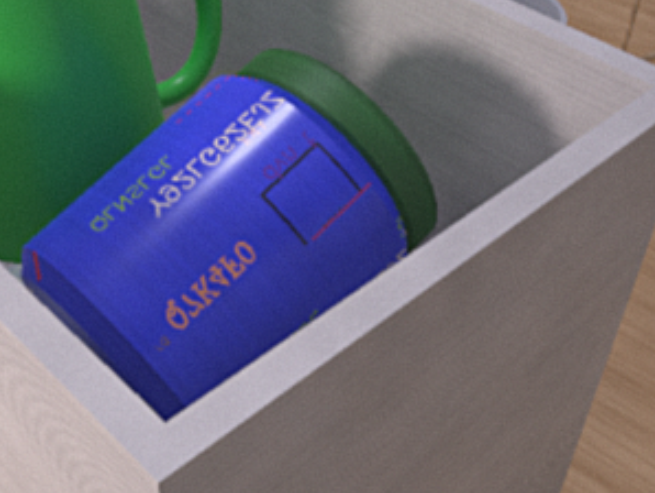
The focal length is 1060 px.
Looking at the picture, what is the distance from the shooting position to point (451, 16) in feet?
1.158

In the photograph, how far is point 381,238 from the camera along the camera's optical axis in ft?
1.019

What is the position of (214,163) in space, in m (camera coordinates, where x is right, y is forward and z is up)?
(-0.032, 0.297, 0.023)

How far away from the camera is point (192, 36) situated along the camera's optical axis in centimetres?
46.0

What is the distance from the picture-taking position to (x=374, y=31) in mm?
381

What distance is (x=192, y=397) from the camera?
0.285m

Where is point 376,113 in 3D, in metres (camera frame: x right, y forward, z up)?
(0.014, 0.310, 0.039)

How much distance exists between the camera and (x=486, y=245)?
25.7 centimetres

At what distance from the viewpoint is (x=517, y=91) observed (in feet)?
1.145

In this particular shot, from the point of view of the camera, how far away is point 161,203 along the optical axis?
29.2 centimetres

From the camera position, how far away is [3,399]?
24.9 cm
